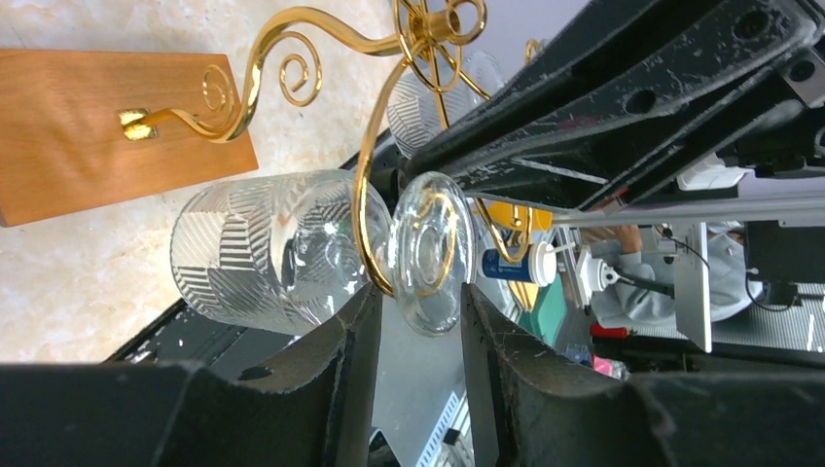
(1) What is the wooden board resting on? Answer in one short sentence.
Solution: The wooden board is resting on a light, marbled surface.
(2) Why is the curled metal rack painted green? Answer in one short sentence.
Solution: The curled metal rack is not green; it is gold-colored.
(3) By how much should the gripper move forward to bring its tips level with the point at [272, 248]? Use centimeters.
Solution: 0.5 cm
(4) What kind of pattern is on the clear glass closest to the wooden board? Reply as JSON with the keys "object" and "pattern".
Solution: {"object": "clear glass", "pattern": "ridged lines in patches running in different directions"}
